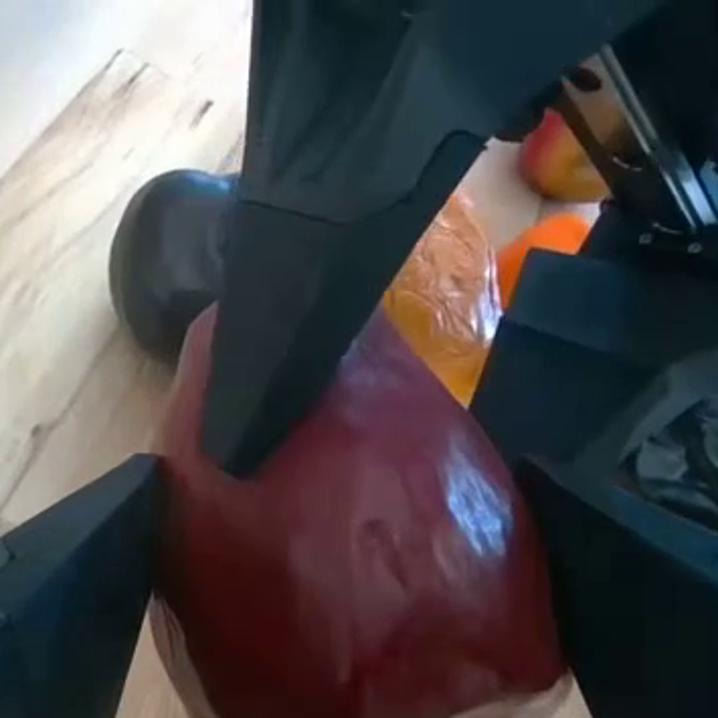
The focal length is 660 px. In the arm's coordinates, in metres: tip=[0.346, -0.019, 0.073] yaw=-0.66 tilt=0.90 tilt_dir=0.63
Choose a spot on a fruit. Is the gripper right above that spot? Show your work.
Fruit: at (346, 528)
Going straight down, the gripper lands at: (352, 485)
Offset right in the picture ≈ -0.012 m
Offset up in the picture ≈ -0.014 m
Picture right, in the arm's axes = (cos(yaw), sin(yaw)) = (cos(-0.66), sin(-0.66)) = (0.790, -0.613)
Picture up, in the arm's axes = (-sin(yaw), cos(yaw)) = (0.613, 0.790)
Move = offset right × picture right + offset up × picture up = -0.012 × (0.790, -0.613) + (-0.014) × (0.613, 0.790) = (-0.018, -0.004) m
New position = tip + move = (0.346, -0.019) + (-0.018, -0.004) = (0.328, -0.023) m
Length of the move = √((-0.018)² + (-0.004)²) = 0.018 m
Lined up (within 0.02 m)? 0.018 < 0.02, so yes
